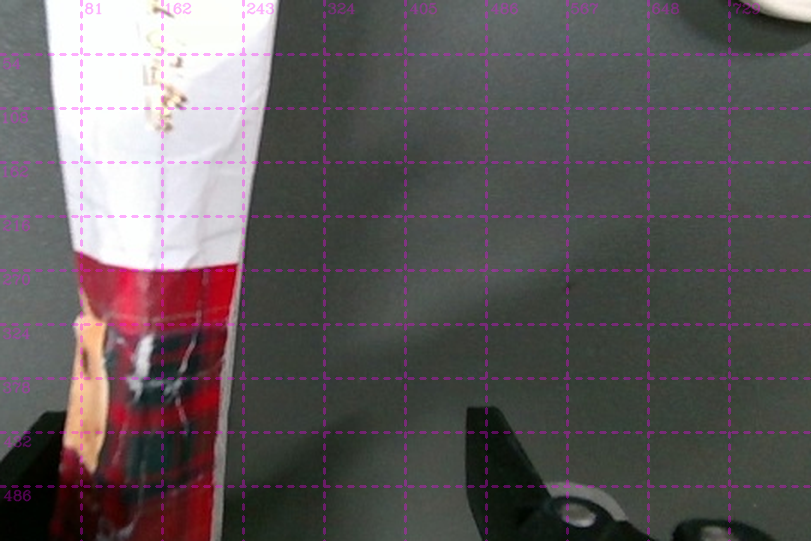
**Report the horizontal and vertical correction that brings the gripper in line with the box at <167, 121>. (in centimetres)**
Left 1.1 cm, then up 7.3 cm

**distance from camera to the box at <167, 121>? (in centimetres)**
10.3 cm

